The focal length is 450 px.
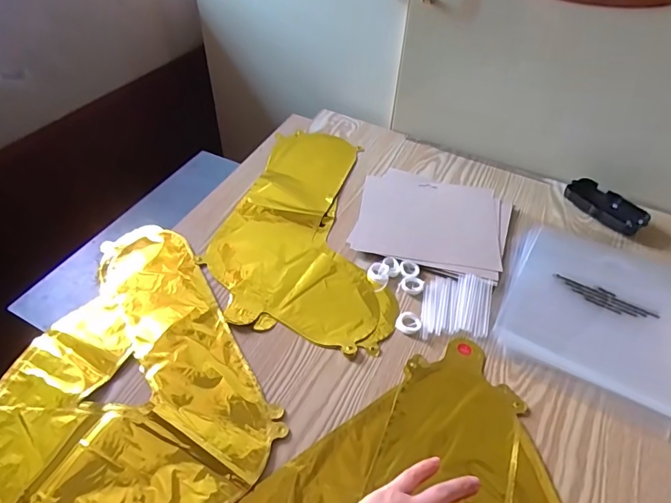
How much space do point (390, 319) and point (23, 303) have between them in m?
0.47

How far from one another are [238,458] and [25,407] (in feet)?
0.76

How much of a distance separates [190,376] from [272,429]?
0.11 meters

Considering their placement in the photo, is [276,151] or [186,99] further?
[186,99]

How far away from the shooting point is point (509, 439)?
17.99 inches

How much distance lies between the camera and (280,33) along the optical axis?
3.372 feet

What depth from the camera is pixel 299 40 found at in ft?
3.40

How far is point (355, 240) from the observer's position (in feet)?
2.07

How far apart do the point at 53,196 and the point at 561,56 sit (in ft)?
3.44

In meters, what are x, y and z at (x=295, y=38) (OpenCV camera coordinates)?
(-0.094, -0.493, 1.035)

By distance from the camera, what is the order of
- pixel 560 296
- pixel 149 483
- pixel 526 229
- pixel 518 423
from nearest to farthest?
1. pixel 149 483
2. pixel 518 423
3. pixel 560 296
4. pixel 526 229

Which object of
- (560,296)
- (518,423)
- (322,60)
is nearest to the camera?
(518,423)

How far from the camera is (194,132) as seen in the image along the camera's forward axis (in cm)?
115.8

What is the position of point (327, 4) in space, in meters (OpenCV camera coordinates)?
(-0.019, -0.536, 0.976)

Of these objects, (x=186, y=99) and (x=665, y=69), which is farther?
(x=186, y=99)

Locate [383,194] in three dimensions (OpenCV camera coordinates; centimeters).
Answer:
(7.2, -8.9, 70.1)

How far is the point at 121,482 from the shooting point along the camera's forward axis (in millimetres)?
404

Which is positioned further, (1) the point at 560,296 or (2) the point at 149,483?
(1) the point at 560,296

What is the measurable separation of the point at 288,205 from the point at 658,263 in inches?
20.17

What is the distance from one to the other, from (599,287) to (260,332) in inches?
16.87

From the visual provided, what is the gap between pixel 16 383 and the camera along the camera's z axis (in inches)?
18.35

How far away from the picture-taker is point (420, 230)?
0.65 metres

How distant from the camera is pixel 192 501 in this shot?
0.40 metres
